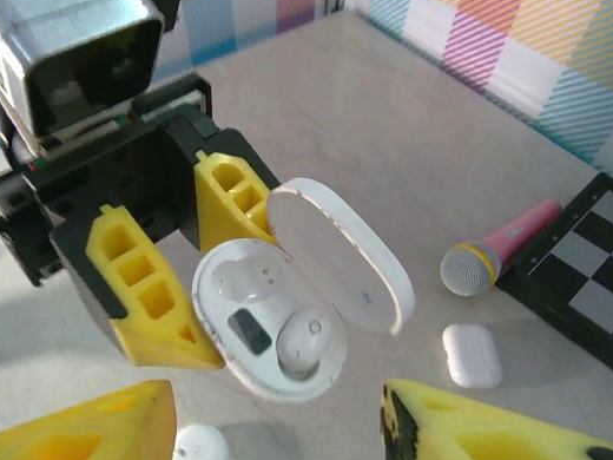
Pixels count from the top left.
the pink microphone distance from lens (mm) = 460
required jaw opening for the small white oblong case (mm) = 45
the small white oblong case camera range (mm) = 410
